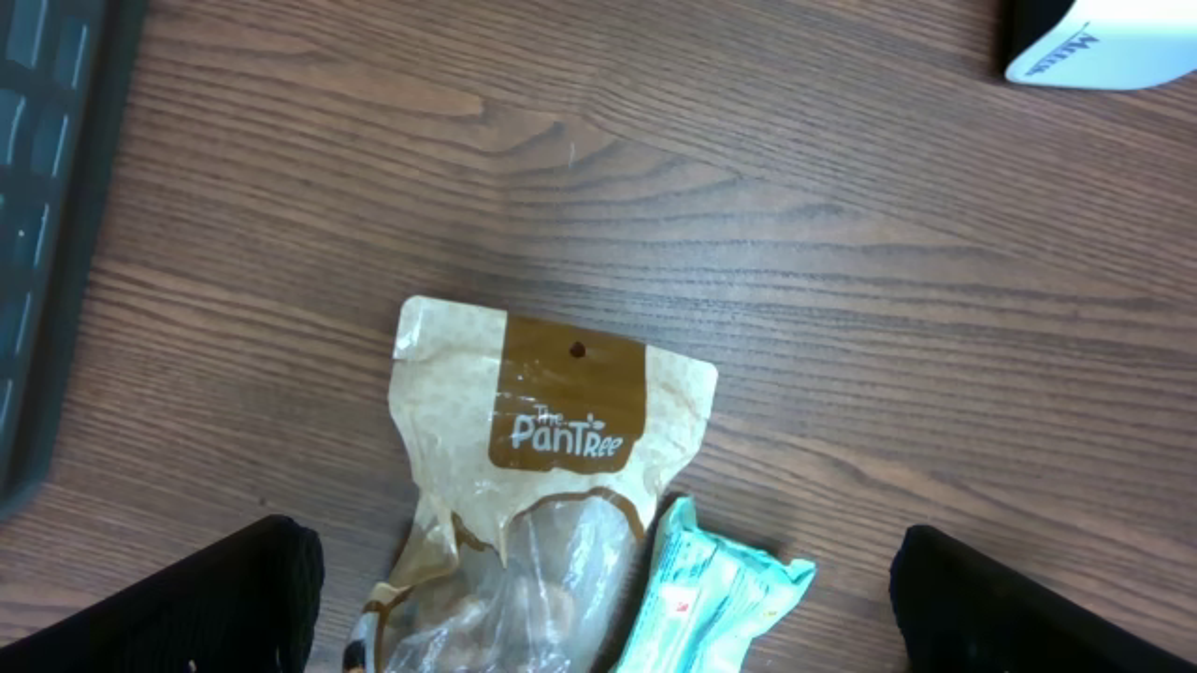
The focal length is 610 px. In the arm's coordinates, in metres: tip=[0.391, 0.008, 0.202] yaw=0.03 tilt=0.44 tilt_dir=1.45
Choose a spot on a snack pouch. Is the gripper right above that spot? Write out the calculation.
Snack pouch: at (550, 412)
Spot straight below the gripper: (570, 412)
Gap right in the image ≈ -0.008 m
Gap up in the image ≈ 0.000 m
Image right, in the arm's axes = (cos(yaw), sin(yaw)) = (cos(0.03), sin(0.03)) = (1.000, 0.030)
Image up, in the arm's axes = (-sin(yaw), cos(yaw)) = (-0.030, 1.000)
Move = gap right × image right + gap up × image up = -0.008 × (1.000, 0.030) + 0.000 × (-0.030, 1.000) = (-0.008, 0.000) m
Target = tip + move = (0.391, 0.008) + (-0.008, 0.000) = (0.383, 0.008) m
Length of the move = √((-0.008)² + 0.000²) = 0.008 m
Lined up (within 0.02 m)? 0.008 < 0.02, so yes
